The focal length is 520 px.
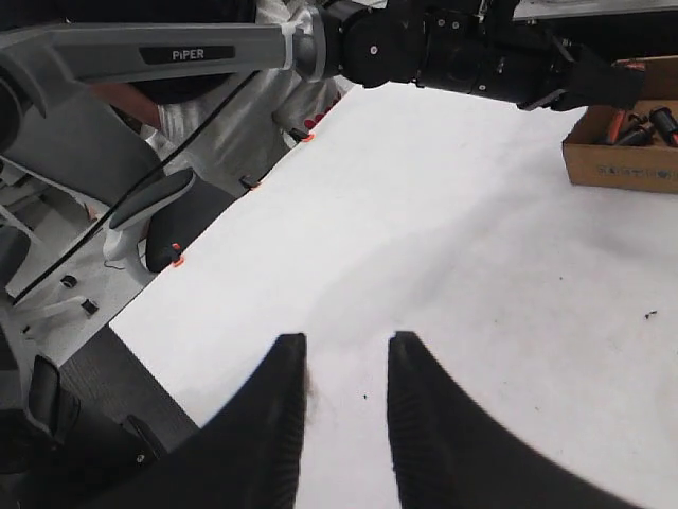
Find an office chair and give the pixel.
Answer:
[170, 213]

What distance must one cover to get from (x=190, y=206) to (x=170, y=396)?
1.034 meters

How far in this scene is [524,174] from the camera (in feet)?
1.863

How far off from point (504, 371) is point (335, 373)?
6.27 inches

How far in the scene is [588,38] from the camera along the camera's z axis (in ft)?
2.090

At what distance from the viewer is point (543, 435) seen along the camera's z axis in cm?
37.2

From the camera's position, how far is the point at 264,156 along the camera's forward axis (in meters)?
1.243

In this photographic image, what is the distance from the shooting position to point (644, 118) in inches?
20.61

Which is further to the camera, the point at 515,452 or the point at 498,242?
the point at 498,242

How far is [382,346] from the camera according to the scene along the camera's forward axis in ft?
1.617

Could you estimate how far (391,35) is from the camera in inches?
15.52

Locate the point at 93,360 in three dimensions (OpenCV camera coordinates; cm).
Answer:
(-33.6, 17.1, 70.1)

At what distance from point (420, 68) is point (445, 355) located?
0.795 ft

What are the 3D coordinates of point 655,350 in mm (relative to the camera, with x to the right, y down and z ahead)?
(224, 86, 378)

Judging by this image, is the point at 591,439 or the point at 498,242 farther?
the point at 498,242

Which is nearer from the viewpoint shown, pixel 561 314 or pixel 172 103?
pixel 561 314

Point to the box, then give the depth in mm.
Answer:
(620,165), 475 mm

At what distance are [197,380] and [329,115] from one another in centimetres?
49.7

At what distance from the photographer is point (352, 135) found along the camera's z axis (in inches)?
31.70
